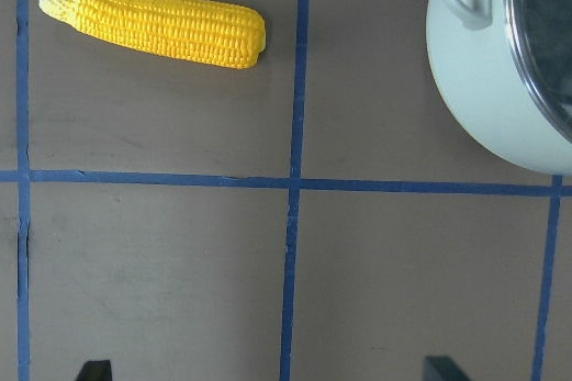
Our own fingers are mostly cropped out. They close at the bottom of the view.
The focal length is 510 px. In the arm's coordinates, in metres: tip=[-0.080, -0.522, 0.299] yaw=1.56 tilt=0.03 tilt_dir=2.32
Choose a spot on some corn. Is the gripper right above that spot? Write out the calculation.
Corn: at (178, 26)
Spot straight below the gripper: (231, 222)
Error right in the image ≈ -0.042 m
Error up in the image ≈ 0.162 m
Image right, in the arm's axes = (cos(yaw), sin(yaw)) = (cos(1.56), sin(1.56)) = (0.011, 1.000)
Image up, in the arm's axes = (-sin(yaw), cos(yaw)) = (-1.000, 0.011)
Move = error right × image right + error up × image up = -0.042 × (0.011, 1.000) + 0.162 × (-1.000, 0.011) = (-0.162, -0.040) m
New position = tip + move = (-0.080, -0.522) + (-0.162, -0.040) = (-0.242, -0.562) m
Distance to move = √((-0.162)² + (-0.040)²) = 0.167 m
Lined up (within 0.02 m)? 0.167 ≥ 0.02, so no
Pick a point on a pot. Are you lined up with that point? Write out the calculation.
Pot: at (500, 3)
Spot straight below the gripper: (231, 222)
Error right in the image ≈ 0.167 m
Error up in the image ≈ 0.159 m
Image right, in the arm's axes = (cos(yaw), sin(yaw)) = (cos(1.56), sin(1.56)) = (0.011, 1.000)
Image up, in the arm's axes = (-sin(yaw), cos(yaw)) = (-1.000, 0.011)
Move = error right × image right + error up × image up = 0.167 × (0.011, 1.000) + 0.159 × (-1.000, 0.011) = (-0.157, 0.169) m
New position = tip + move = (-0.080, -0.522) + (-0.157, 0.169) = (-0.237, -0.353) m
Distance to move = √((-0.157)² + 0.169²) = 0.231 m
Lined up (within 0.02 m)? 0.231 ≥ 0.02, so no
